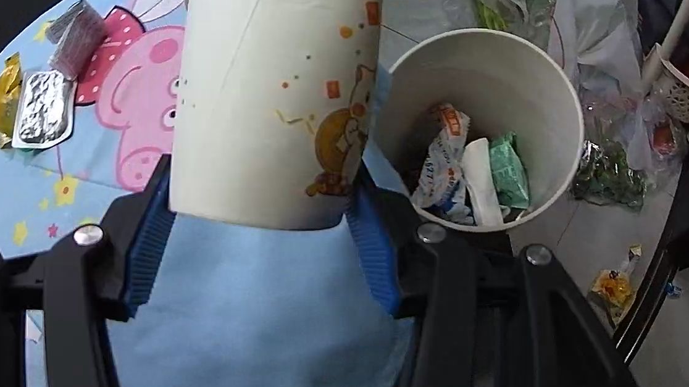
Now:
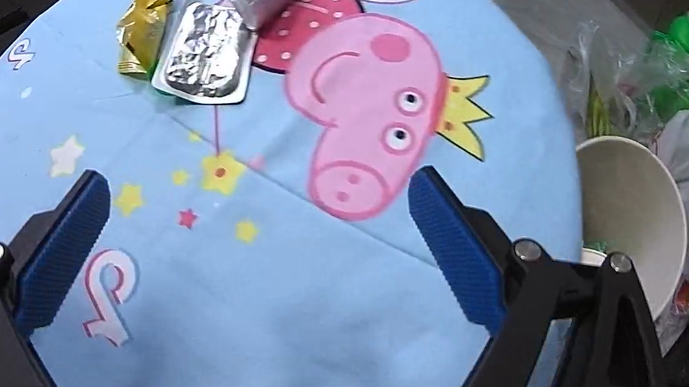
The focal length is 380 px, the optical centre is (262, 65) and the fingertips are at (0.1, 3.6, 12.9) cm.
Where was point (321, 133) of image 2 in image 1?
[121, 135]
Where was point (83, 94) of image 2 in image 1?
out of view
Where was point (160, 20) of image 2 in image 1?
[14, 98]
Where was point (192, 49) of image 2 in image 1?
[32, 110]
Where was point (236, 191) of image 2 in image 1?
[76, 199]
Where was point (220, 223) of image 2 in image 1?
[71, 225]
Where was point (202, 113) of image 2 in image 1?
[49, 154]
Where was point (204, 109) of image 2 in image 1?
[50, 151]
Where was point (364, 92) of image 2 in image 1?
[147, 93]
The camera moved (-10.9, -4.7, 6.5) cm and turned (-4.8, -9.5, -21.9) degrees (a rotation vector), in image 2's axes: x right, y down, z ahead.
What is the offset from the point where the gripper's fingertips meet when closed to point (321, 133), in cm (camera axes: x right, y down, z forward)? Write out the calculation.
Match in image 1: (121, 135)
Lens distortion: too large to triangulate
Depth by eye ≈ 23.2 cm
Right of the camera = (x - centre x) · depth / focal length = (321 - 262) · 23.2 / 380 = 3.6 cm
Down from the camera = (y - centre y) · depth / focal length = (133 - 65) · 23.2 / 380 = 4.2 cm
Offset = (right, down, depth) - fingertips = (3.6, 4.2, 23.2) - (0.1, 3.6, 12.9) = (3.5, 0.6, 10.3) cm
If I closed now, would that point be between the fingertips? no
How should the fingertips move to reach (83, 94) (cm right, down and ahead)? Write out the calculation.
Match in image 1: out of view, so can't triangulate
Depth by eye ≈ 30.8 cm
Right of the camera ≈ -15.8 cm
Down from the camera ≈ 2.5 cm
Offset = (right, down, depth) - fingertips = (-15.8, 2.5, 30.8) - (0.1, 3.6, 12.9) = (-15.9, -1.1, 17.9) cm
If I closed now, would that point be between the fingertips? no
